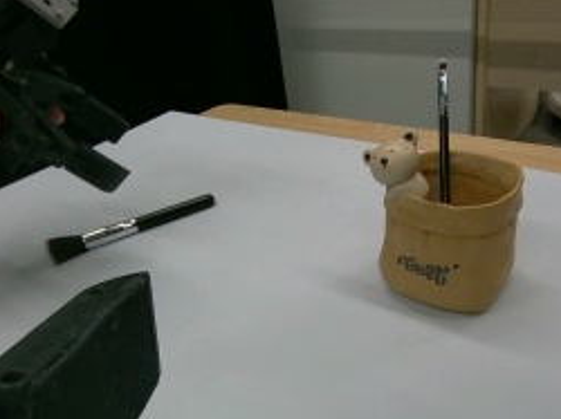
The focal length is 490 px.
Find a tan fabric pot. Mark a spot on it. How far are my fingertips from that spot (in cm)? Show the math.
Where the fingertips would meet: pixel (365, 289), depth ≈ 11.2 cm
Tan fabric pot: pixel (454, 234), depth ≈ 26.1 cm
Ahead = object depth - fingertip depth = 26.1 - 11.2 = 14.9 cm
Right of the fingertips ≈ 6.0 cm
Down from the fingertips ≈ -2.1 cm
Distance = √(ahead² + right² + down²) = √(14.9² + 6.0² + (-2.1)²) = 16.2 cm
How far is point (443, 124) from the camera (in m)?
0.301
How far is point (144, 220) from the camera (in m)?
0.432
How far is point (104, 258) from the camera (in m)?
0.406
